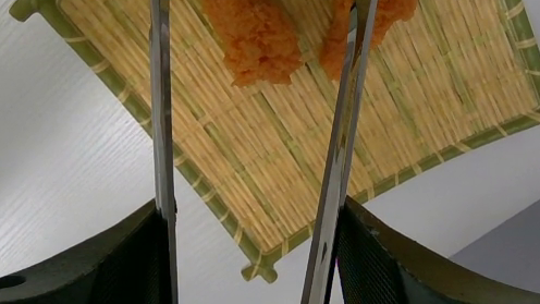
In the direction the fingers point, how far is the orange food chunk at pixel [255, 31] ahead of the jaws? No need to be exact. about 3 in
